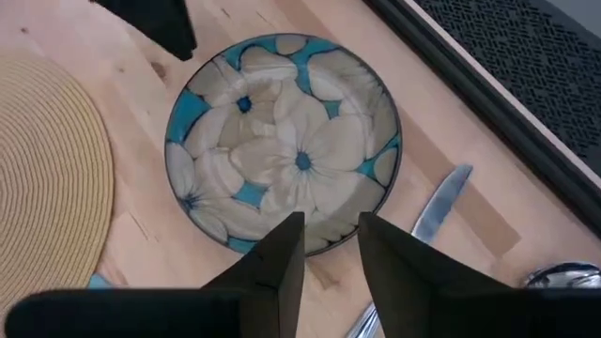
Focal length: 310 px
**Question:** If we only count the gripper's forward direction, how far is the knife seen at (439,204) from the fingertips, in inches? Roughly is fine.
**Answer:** 6 inches

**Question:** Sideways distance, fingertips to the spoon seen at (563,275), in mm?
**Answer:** 196 millimeters to the right

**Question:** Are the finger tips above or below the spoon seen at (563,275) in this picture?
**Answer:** above

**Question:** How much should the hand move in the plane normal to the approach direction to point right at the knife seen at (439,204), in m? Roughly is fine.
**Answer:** 0.12 meters to the right, then 0.07 meters down

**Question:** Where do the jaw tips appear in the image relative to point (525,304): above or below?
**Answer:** above

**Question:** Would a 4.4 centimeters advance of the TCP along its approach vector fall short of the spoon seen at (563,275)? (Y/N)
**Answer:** Y

